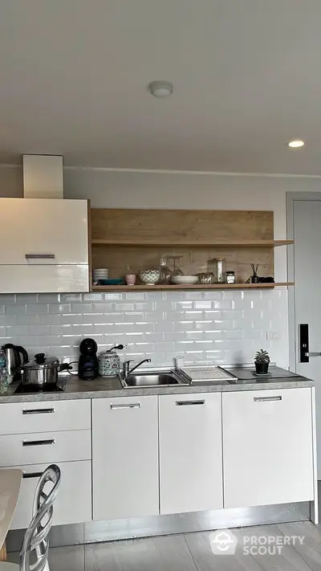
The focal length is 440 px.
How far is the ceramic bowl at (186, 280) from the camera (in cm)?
318.2
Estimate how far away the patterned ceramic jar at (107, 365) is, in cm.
313.9
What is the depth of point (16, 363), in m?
3.086
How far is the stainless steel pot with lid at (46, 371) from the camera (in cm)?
280.9
